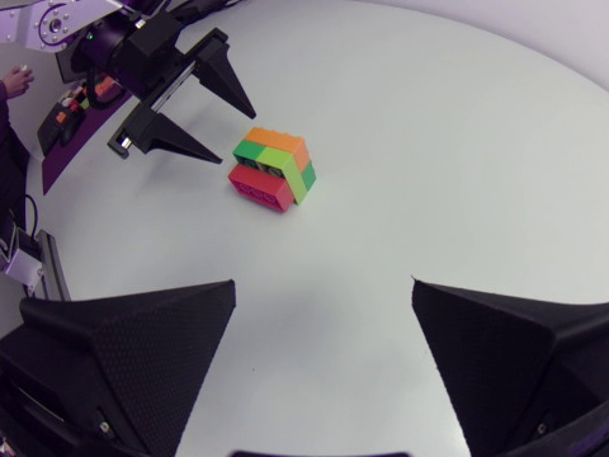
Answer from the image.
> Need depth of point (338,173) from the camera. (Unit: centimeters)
Point (338,173) sits about 31.1 centimeters away.
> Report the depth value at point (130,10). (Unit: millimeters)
The camera is 175 millimeters from point (130,10).
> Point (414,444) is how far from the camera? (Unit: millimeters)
The depth is 174 millimeters.
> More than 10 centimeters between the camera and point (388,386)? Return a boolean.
True
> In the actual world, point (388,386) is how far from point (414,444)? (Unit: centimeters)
It's about 6.0 centimeters.
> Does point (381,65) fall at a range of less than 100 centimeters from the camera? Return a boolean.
True
